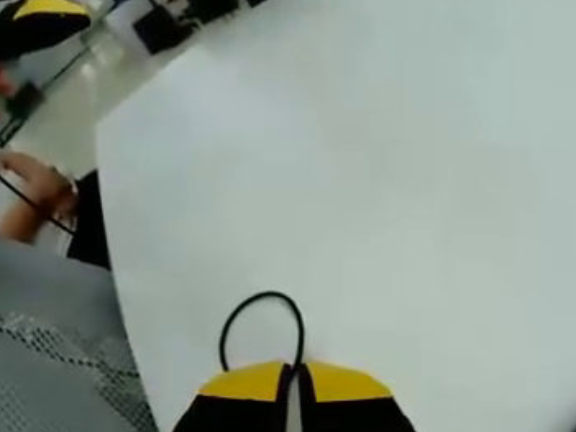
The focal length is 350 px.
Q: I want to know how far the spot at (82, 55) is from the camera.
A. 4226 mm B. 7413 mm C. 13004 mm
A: A. 4226 mm
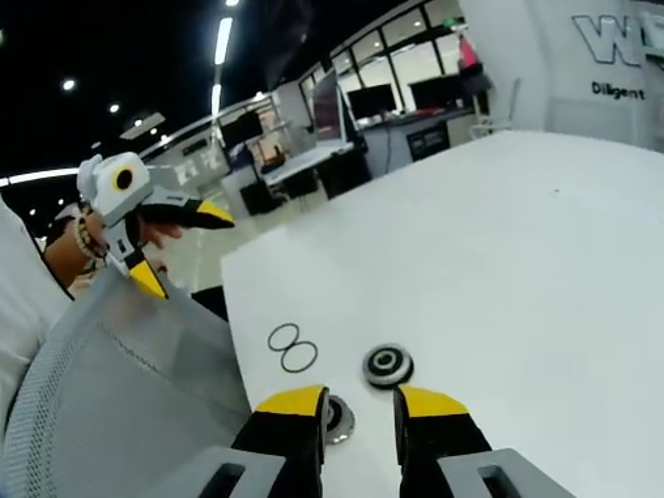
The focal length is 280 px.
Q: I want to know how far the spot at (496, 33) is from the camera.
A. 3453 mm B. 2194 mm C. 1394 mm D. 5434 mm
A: C. 1394 mm
